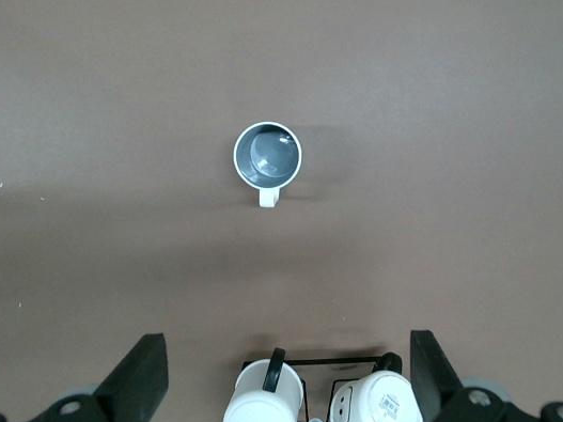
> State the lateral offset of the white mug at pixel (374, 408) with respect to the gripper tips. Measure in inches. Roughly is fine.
3 inches to the right
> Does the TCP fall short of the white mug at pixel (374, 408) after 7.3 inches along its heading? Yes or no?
yes
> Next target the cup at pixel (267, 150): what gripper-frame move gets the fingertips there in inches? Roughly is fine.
2 inches to the left; 3 inches up; 17 inches forward
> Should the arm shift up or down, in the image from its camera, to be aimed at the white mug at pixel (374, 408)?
down
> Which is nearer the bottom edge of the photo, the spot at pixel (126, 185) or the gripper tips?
the gripper tips
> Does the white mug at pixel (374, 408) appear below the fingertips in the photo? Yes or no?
yes
